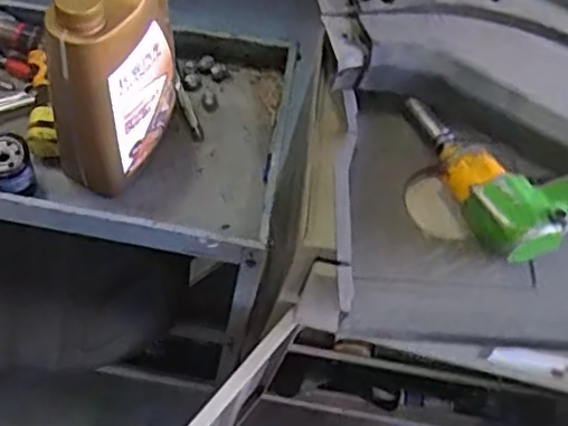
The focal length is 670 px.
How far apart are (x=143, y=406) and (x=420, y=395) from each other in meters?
0.584

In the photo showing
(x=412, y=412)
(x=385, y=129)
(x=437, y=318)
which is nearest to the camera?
(x=437, y=318)

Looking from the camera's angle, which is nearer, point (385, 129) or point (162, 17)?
point (162, 17)

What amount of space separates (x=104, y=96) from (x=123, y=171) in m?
0.146

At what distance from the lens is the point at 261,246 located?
0.855 m

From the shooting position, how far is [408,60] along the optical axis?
0.892 metres

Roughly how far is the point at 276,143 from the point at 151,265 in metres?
0.283

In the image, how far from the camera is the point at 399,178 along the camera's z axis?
90.9cm

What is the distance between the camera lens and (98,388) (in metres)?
1.421

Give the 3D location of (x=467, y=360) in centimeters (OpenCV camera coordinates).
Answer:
(23.5, 19.5, 94.4)

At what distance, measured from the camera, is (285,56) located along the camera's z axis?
1.041 m

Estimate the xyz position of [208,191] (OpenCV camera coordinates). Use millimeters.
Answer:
(-109, -31, 955)

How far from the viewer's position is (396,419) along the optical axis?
1.484m

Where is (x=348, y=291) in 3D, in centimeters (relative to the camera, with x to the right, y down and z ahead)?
(6.9, 8.8, 78.3)

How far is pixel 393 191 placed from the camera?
90.5 centimetres

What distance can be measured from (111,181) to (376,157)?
36.1cm

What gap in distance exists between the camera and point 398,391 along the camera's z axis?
1.446 m

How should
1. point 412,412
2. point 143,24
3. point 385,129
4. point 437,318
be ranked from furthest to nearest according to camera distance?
point 412,412
point 385,129
point 437,318
point 143,24

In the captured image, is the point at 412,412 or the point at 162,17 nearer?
the point at 162,17

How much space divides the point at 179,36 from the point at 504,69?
0.454m

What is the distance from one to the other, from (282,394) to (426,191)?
644 millimetres

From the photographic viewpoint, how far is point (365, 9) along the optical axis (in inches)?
36.27
